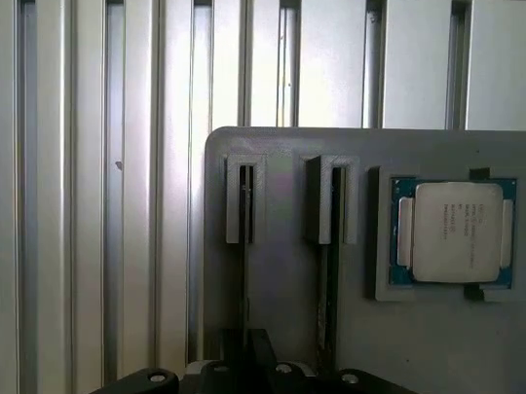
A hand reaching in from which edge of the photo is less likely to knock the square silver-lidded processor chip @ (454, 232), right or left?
Left

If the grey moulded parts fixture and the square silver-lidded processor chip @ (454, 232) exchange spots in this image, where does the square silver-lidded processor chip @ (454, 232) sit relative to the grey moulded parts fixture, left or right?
Left

